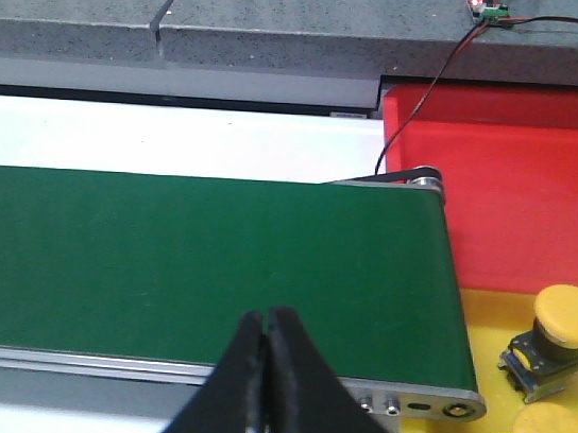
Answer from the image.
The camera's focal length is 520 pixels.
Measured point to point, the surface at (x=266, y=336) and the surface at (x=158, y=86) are 50.6 centimetres apart.
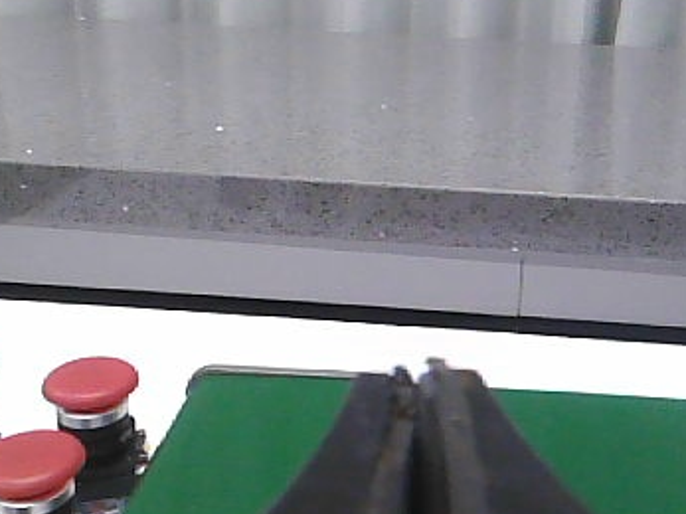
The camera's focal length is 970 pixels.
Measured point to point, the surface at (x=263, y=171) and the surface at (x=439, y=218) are 11.4 centimetres apart.
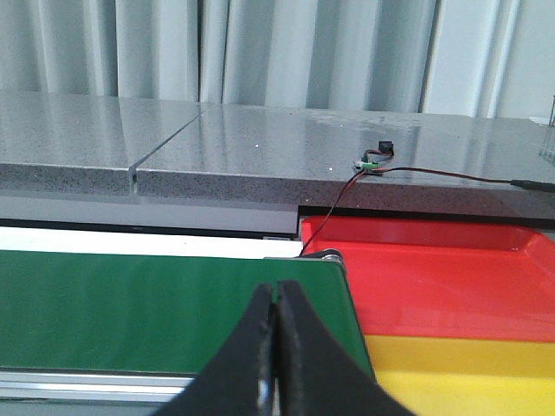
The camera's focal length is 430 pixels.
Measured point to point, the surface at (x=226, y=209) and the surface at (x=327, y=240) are 14.7 centimetres apart.
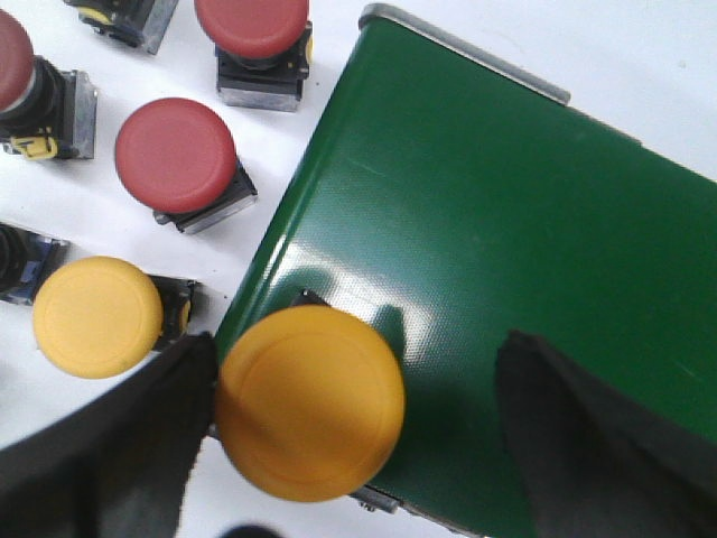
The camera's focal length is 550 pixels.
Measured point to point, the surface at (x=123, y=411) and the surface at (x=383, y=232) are 12.0 centimetres apart.
